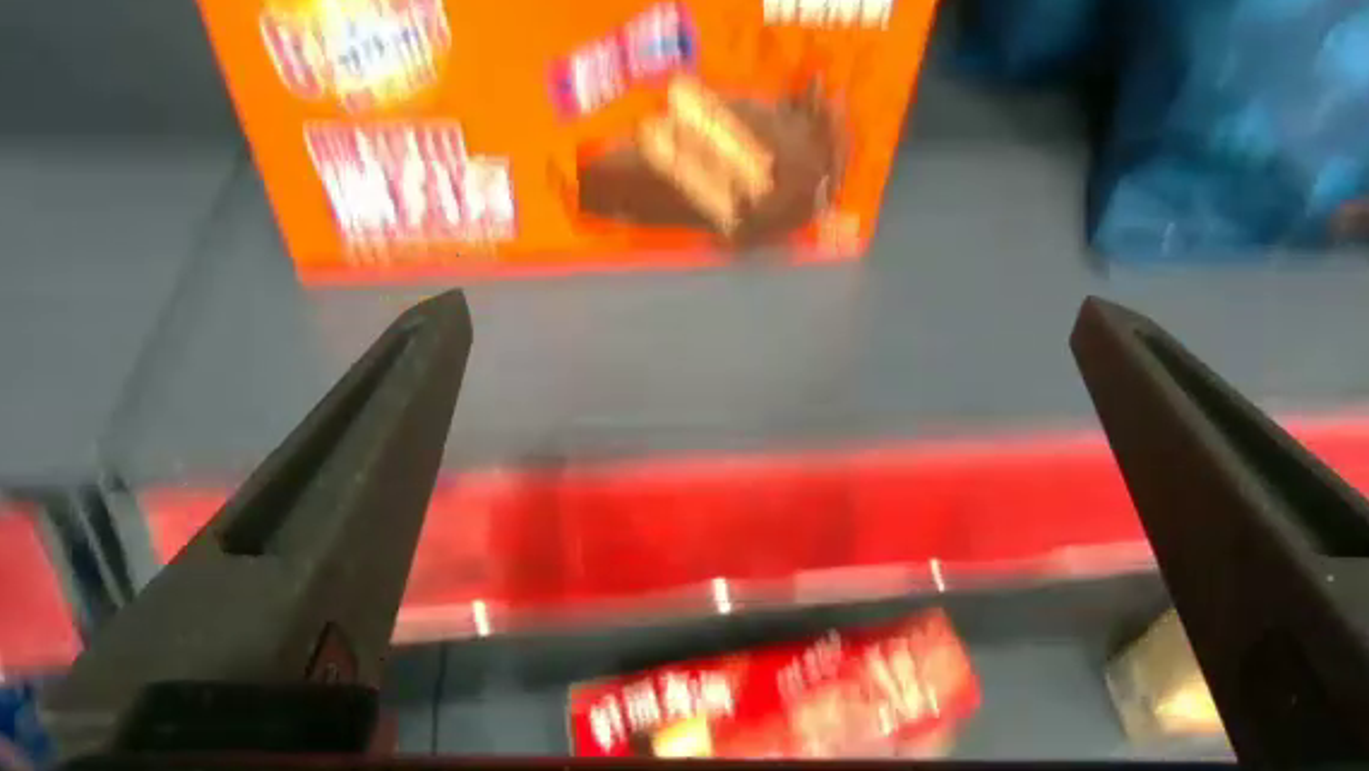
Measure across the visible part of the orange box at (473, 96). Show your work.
Physical size ≈ 17.6 cm
Opposite edges: (234, 96), (909, 96)
Size in the image = 909 - 234 = 675 px
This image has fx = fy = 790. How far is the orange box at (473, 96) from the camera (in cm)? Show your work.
Distance from the camera = focal length · physical size / size in the image = 790 · 17.6 / 675 = 20.6 cm
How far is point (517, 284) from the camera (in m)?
0.236
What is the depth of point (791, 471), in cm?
20.6
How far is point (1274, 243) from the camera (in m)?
0.283
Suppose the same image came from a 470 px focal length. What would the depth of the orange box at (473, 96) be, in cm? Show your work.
Distance from the camera = focal length · physical size / size in the image = 470 · 17.6 / 675 = 12.3 cm
